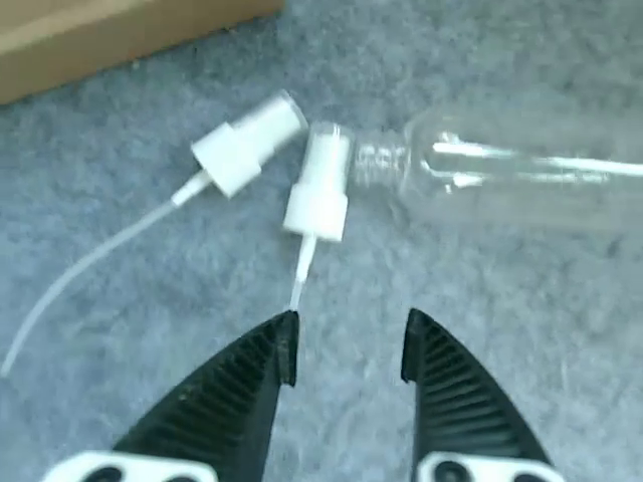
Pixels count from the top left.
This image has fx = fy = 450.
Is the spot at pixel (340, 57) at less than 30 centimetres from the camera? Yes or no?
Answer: yes
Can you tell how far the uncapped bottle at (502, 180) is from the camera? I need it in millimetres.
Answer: around 186 millimetres
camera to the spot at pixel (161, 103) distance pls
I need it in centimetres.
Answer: around 18.2 centimetres
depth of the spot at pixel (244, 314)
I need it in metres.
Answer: around 0.185 metres
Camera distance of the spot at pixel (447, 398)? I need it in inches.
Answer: around 3.8 inches
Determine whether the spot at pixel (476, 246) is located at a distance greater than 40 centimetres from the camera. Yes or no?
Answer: no
